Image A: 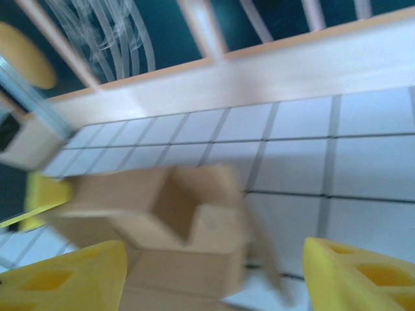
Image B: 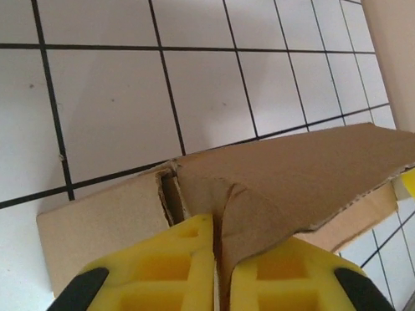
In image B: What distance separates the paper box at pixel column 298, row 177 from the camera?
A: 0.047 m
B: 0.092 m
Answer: B
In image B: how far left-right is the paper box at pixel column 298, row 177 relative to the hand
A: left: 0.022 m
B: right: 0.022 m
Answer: B
